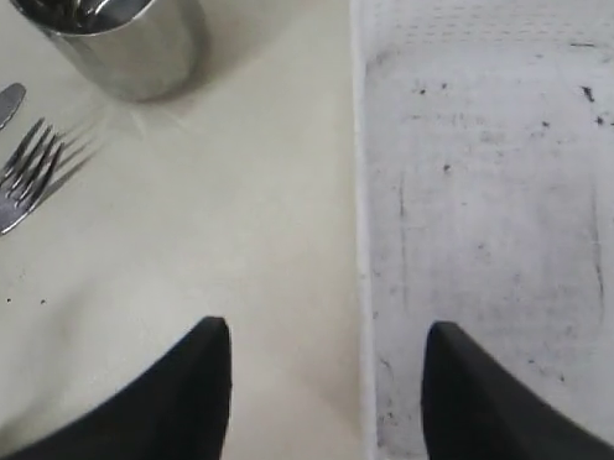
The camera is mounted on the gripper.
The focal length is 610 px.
what depth is the surface at x=171, y=110 at
Answer:
Close to 30.1 cm.
Camera distance of the surface at x=433, y=231?
Answer:
About 29.2 cm.
Find which of the surface at x=378, y=73 and the surface at x=167, y=453 lies farther from the camera.
Answer:
The surface at x=378, y=73 is further away.
